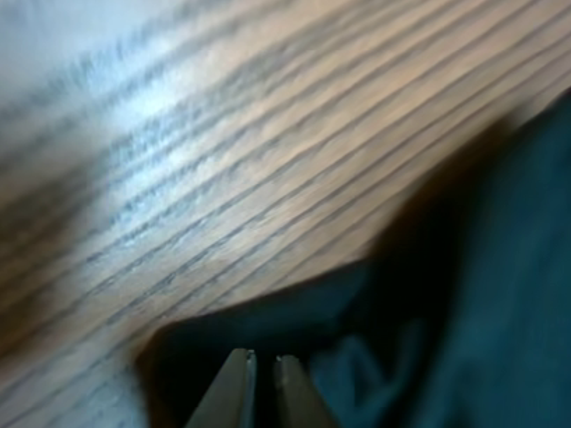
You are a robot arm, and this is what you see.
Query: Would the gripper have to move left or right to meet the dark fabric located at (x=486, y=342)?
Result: right
